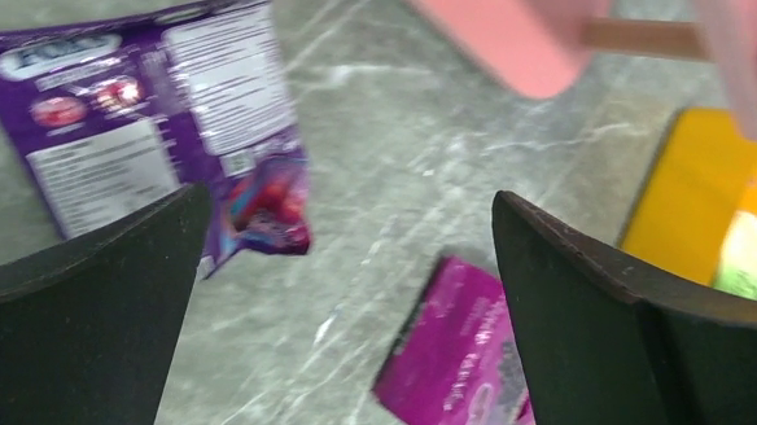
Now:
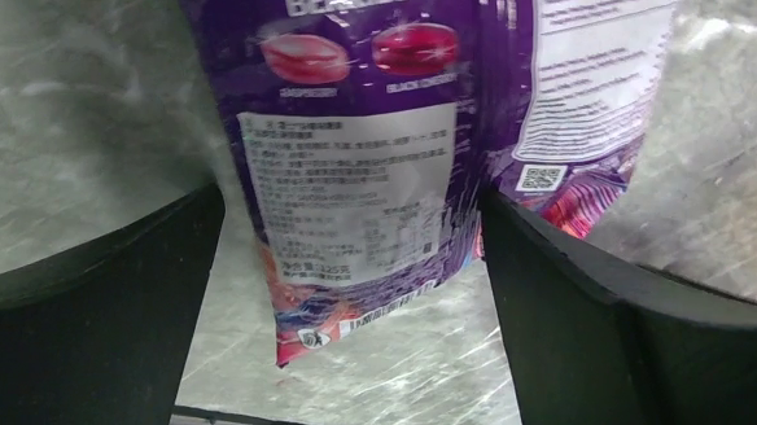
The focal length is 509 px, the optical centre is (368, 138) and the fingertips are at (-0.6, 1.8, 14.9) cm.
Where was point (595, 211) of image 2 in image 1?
[302, 185]
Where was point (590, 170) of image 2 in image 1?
[265, 150]
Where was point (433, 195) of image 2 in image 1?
[164, 178]
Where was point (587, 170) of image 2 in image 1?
[263, 150]
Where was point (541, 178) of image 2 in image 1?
[232, 158]
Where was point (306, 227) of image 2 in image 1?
[92, 216]
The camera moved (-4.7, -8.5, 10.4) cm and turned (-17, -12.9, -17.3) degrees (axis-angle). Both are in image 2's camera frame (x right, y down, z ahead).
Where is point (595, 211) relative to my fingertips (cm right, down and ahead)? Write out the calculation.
In image 1: (302, 185)
Lens distortion: small
Corrected for the turn = (302, 185) rotated by (17, 12.9, 17.3) degrees = (428, 29)
Parallax in y = 29 − 211 = -182 px
Pixels from centre = 29 − 138 = -109 px
Depth = (focal length × move down − pixels from centre × move ahead) / parallax = (509 × (-8.5) − (-109) × 10.4) / (-182) = (-4326.5 − (-1133.6)) / (-182) = -3192.9 / (-182) = 17.5 cm
Right of the camera = (x − centre x) × depth / focal length = (595 − 368) × 17.5 / 509 = 7.8 cm
Down from the camera = (y − centre y) × depth / focal length = (211 − 138) × 17.5 / 509 = 2.5 cm
From the fingertips = (right, down, depth) − fingertips = (7.8, 2.5, 17.5) − (-0.6, 1.8, 14.9) = (8.4, 0.7, 2.6) cm
Between the fingers? no
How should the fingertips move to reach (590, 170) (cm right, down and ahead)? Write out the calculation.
In image 1: (265, 150)
Lens distortion: small
Corrected for the turn = (265, 150) rotated by (17, 12.9, 17.3) degrees = (403, -17)
Parallax in x = 403 − 590 = -187 px
Pixels from centre = 403 − 368 = 35 px
Depth = (focal length × move right − pixels from centre × move ahead) / parallax = (509 × (-4.7) − 35 × 10.4) / (-187) = (-2392.3 − 364) / (-187) = -2756.3 / (-187) = 14.7 cm
Right of the camera = (x − centre x) × depth / focal length = (590 − 368) × 14.7 / 509 = 6.4 cm
Down from the camera = (y − centre y) × depth / focal length = (170 − 138) × 14.7 / 509 = 0.9 cm
From the fingertips = (right, down, depth) − fingertips = (6.4, 0.9, 14.7) − (-0.6, 1.8, 14.9) = (7.0, -0.9, -0.2) cm
Between the fingers? no
